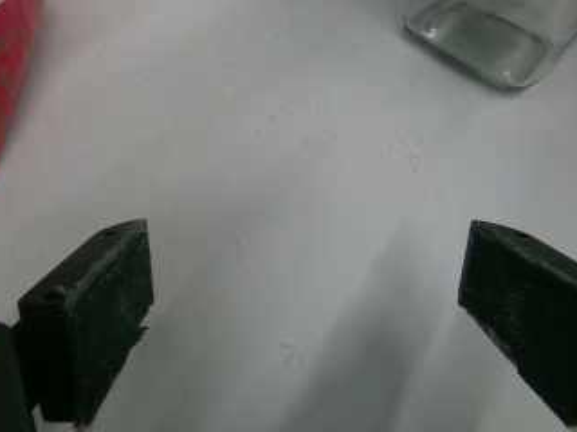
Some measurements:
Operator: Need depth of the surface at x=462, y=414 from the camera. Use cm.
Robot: Measured from the camera, the surface at x=462, y=414 is 11.1 centimeters away.
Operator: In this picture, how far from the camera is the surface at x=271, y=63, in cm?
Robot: Seen from the camera, the surface at x=271, y=63 lies at a depth of 17.3 centimeters.
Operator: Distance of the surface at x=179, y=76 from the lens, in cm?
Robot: The distance from the camera to the surface at x=179, y=76 is 16.0 centimeters.
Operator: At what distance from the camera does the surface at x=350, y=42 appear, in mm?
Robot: Relative to the camera, the surface at x=350, y=42 sits at a depth of 191 millimeters.
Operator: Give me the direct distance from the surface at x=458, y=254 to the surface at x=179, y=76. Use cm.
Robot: The distance separating the surface at x=458, y=254 and the surface at x=179, y=76 is roughly 12.8 centimeters.
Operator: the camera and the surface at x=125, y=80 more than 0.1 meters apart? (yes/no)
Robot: Yes
